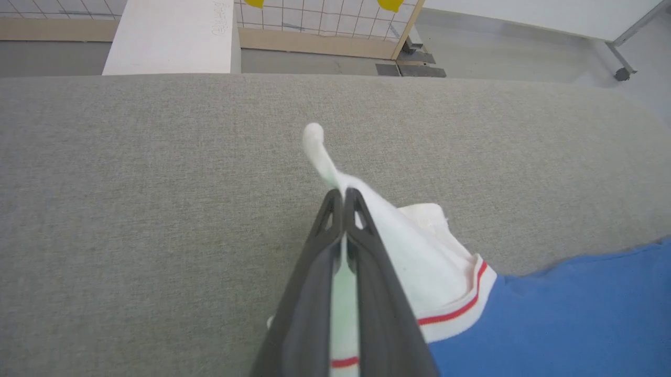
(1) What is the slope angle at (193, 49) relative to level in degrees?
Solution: 4
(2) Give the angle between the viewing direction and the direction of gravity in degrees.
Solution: 29
